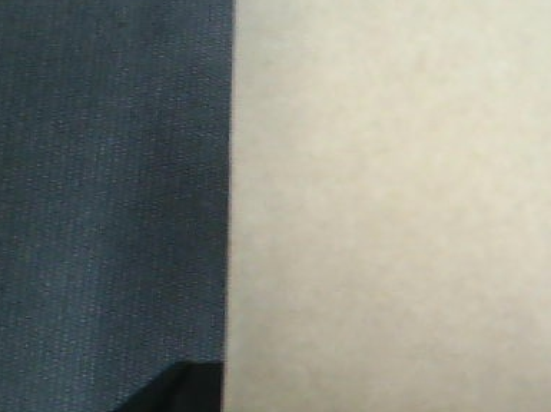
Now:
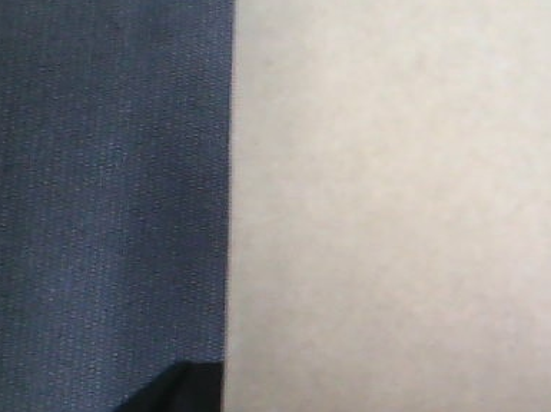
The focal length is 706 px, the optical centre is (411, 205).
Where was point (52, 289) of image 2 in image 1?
[48, 283]
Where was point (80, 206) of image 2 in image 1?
[79, 201]
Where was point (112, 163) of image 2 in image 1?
[111, 159]
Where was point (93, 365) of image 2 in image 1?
[88, 360]
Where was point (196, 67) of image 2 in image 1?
[198, 65]
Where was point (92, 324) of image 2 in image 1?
[87, 318]
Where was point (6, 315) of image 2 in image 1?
[1, 308]
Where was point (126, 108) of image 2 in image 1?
[127, 104]
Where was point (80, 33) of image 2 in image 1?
[83, 28]
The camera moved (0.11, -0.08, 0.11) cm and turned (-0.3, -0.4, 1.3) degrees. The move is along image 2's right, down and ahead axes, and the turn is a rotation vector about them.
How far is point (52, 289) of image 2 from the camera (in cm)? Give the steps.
Match in image 1: (48, 283)
Lens distortion: small
Corrected for the turn = (48, 283) rotated by (0.3, 0.4, -1.3) degrees = (56, 287)
Parallax in x = 56 − 52 = 4 px, too small to triangulate
Depth ≈ 23.5 cm
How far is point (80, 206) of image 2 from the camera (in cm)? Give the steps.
Match in image 1: (79, 201)
Lens distortion: small
Corrected for the turn = (79, 201) rotated by (0.3, 0.4, -1.3) degrees = (85, 205)
Parallax in x = 85 − 80 = 5 px, too small to triangulate
Depth ≈ 24.1 cm
